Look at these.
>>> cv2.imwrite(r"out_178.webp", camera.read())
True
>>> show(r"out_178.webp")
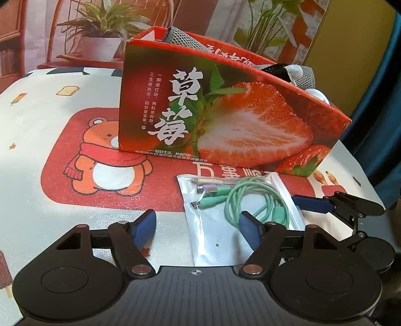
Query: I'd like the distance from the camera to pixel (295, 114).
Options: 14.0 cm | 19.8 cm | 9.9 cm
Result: 19.8 cm
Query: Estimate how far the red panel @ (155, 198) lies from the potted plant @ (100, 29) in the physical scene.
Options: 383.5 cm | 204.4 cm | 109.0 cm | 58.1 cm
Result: 58.1 cm
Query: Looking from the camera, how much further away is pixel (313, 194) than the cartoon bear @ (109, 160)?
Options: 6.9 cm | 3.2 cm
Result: 6.9 cm
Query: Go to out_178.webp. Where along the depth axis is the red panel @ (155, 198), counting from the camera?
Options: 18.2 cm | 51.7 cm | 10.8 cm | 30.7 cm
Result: 18.2 cm
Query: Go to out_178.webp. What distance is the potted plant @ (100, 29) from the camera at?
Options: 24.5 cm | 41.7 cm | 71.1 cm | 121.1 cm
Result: 41.7 cm
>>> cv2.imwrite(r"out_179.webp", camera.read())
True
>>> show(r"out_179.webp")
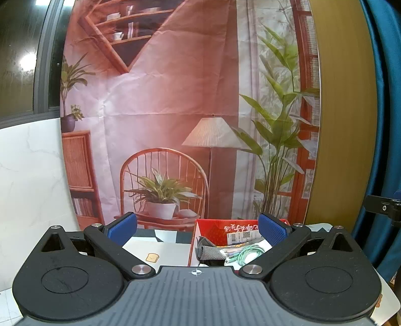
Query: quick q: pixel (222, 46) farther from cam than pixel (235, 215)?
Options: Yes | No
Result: No
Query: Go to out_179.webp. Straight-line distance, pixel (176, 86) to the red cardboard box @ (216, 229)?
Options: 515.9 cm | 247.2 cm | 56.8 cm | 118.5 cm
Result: 56.8 cm
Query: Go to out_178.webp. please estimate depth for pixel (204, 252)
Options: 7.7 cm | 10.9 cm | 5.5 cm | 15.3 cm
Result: 15.3 cm
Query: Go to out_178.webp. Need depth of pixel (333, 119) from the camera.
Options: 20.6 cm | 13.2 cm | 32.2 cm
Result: 20.6 cm
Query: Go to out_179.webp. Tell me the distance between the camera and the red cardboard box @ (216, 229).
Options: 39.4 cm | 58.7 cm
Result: 58.7 cm
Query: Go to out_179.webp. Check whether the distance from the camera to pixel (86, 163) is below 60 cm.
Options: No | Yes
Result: No
